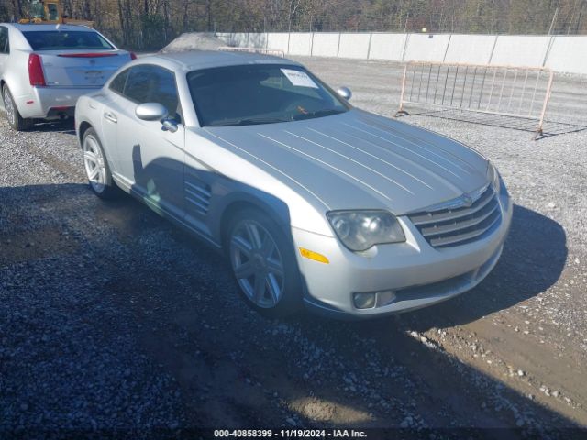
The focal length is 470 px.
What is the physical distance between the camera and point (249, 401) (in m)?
2.56

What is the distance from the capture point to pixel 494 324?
3.27m

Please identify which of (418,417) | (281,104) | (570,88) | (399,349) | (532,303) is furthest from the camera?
(570,88)

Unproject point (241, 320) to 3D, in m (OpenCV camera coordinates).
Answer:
(-0.36, 0.69, 3.25)

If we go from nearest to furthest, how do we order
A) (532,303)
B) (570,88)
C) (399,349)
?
(399,349) → (532,303) → (570,88)

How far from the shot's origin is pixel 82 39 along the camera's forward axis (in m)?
8.41

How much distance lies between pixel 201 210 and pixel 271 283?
2.90 feet

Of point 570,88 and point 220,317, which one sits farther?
point 570,88

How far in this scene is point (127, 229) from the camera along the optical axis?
456cm

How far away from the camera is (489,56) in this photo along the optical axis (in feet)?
86.0

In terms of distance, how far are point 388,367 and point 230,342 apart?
0.99 metres

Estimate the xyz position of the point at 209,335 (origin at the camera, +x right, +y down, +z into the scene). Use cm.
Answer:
(-55, 75, 308)

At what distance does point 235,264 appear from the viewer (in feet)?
11.2

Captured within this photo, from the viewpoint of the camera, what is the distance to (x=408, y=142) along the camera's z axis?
3828 millimetres

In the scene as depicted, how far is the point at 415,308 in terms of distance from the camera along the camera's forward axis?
113 inches

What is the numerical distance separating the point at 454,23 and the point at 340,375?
121 ft

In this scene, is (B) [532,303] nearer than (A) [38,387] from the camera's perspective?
No

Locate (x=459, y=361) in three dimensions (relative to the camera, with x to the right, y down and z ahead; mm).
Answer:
(1016, 870, 2900)

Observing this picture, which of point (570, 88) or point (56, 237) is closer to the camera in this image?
point (56, 237)

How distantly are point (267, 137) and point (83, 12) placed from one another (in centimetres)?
4757

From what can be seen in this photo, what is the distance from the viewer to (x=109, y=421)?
239cm

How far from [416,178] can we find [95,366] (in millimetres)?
2303

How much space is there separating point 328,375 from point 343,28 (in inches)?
1626
